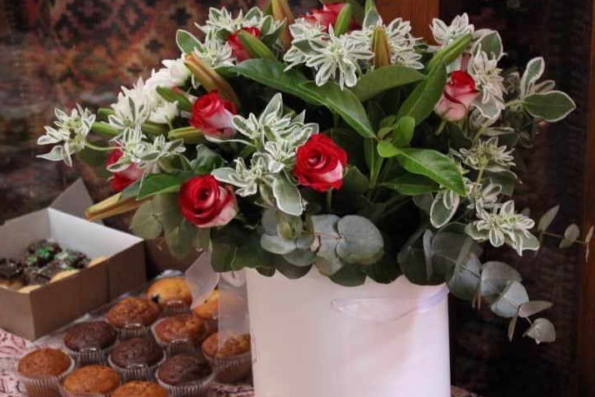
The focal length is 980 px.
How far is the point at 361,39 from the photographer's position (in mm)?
1180

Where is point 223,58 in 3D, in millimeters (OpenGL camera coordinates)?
(-95, 180, -1269)

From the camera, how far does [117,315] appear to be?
1870 mm

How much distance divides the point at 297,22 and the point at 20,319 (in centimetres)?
93

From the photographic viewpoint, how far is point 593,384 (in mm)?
1530

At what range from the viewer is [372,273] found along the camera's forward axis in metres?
1.25

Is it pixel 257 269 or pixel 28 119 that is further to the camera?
pixel 28 119

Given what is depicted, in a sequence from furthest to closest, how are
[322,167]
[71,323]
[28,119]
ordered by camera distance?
[28,119] > [71,323] > [322,167]

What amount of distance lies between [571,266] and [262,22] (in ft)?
2.10

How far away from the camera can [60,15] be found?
2.27m

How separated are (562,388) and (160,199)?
2.63 feet

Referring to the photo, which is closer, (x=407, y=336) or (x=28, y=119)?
(x=407, y=336)

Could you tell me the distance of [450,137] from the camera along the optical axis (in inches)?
49.6

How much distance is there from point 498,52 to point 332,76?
231mm

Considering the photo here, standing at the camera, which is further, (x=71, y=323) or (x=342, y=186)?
(x=71, y=323)

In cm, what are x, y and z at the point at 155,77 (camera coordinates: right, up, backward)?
(-19, 16, -130)

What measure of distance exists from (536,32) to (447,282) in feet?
1.60

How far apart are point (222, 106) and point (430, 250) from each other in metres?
0.31

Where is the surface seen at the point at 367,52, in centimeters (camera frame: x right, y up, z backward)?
(8, 17, -118)

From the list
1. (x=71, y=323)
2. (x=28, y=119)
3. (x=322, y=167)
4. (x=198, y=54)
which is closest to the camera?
(x=322, y=167)

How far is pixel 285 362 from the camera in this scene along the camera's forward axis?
4.42 ft

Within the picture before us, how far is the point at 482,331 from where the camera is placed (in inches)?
66.7

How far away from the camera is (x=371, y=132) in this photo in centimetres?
116
